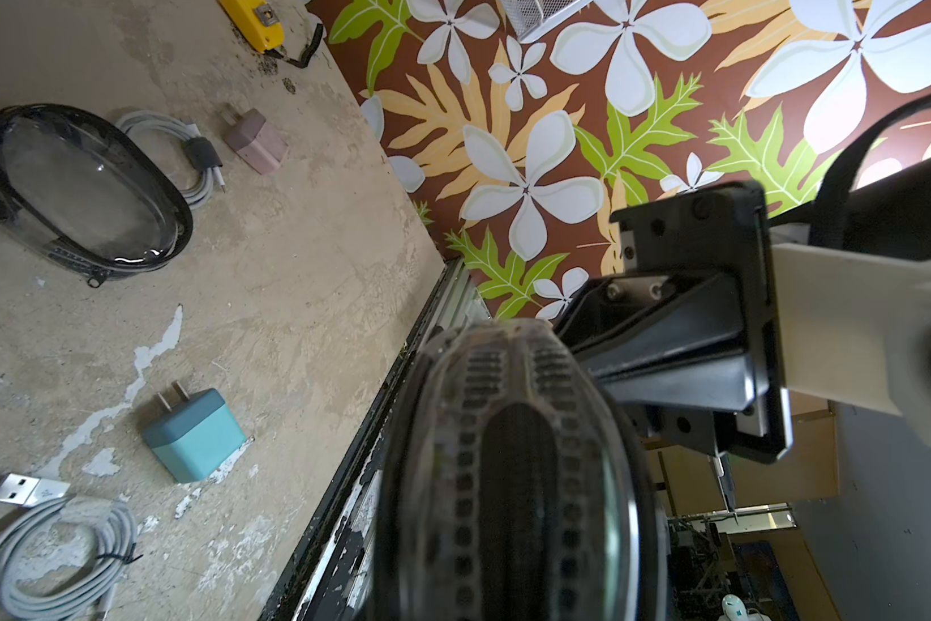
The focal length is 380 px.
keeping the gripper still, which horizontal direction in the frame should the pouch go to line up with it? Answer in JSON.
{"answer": "right"}
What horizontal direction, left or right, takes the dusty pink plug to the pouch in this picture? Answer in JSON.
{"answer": "left"}
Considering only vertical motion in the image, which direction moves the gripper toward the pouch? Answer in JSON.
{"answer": "up"}
